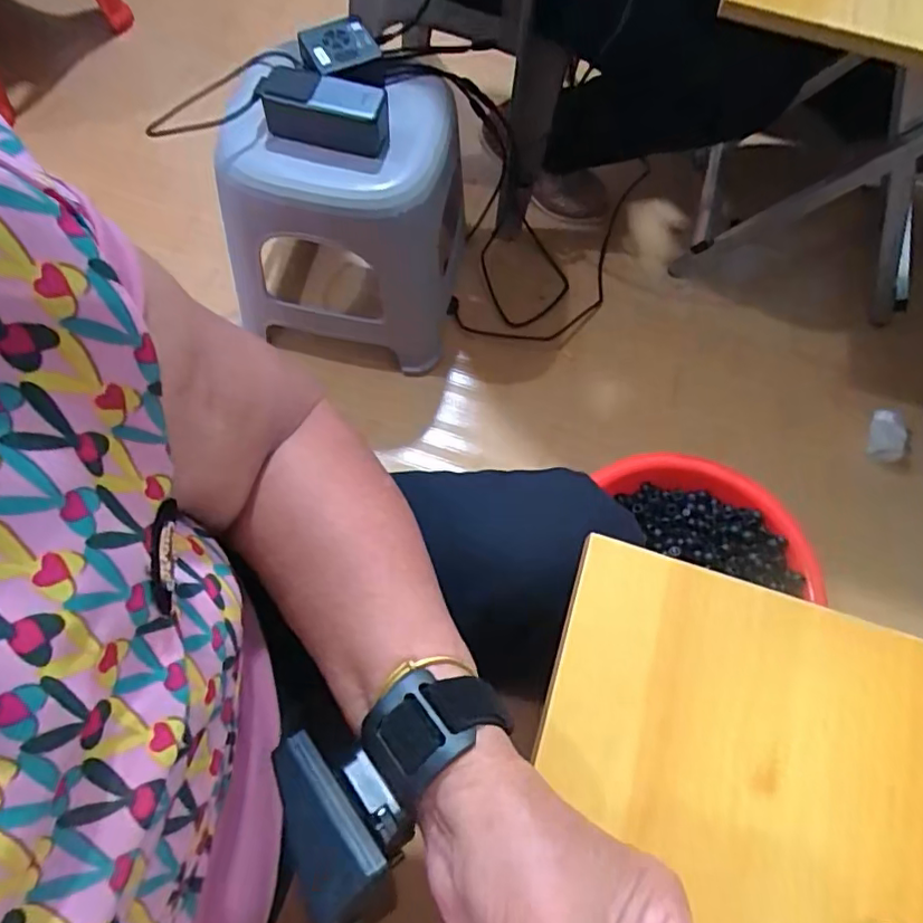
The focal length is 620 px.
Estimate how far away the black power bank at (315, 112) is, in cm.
66.7
